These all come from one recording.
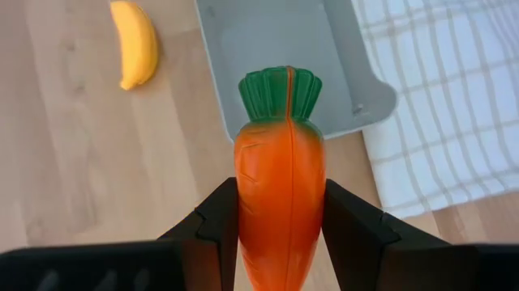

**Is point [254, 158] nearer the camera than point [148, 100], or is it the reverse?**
point [254, 158]

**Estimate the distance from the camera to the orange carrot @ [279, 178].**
0.087 m

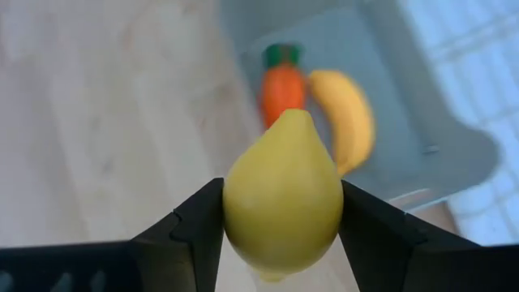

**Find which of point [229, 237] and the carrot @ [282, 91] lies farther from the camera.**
the carrot @ [282, 91]

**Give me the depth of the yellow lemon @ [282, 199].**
0.079 m

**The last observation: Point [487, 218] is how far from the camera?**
0.207 m

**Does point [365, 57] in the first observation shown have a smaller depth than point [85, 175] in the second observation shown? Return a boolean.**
true

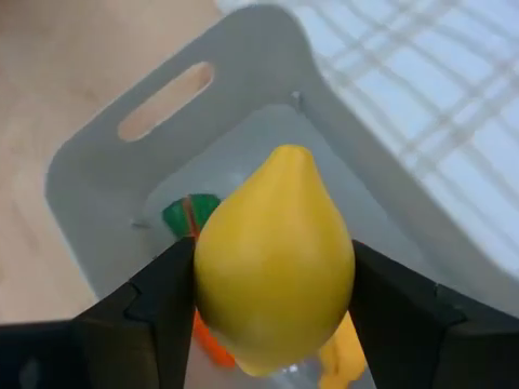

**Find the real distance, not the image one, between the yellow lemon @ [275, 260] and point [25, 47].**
0.301 m

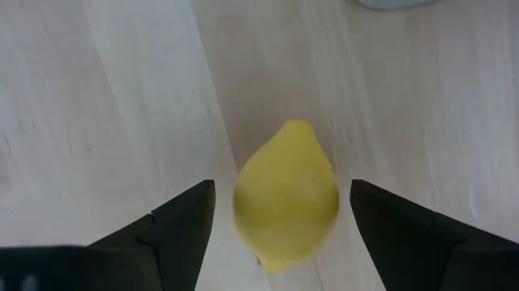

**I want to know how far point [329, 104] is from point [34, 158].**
0.145 m

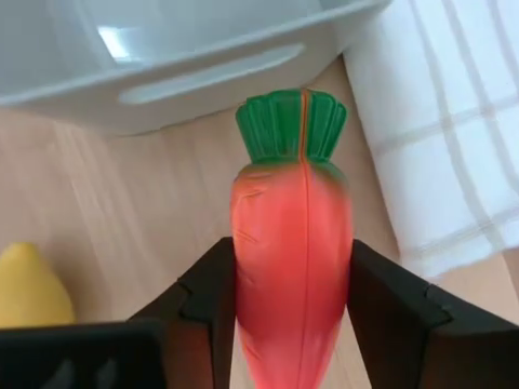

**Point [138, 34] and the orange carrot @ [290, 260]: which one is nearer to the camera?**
the orange carrot @ [290, 260]

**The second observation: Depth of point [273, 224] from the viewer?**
0.079 m

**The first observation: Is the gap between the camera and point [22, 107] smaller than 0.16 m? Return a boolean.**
false

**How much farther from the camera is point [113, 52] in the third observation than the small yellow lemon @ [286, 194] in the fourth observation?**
0.162 m

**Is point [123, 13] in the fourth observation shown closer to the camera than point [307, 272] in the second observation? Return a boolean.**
true

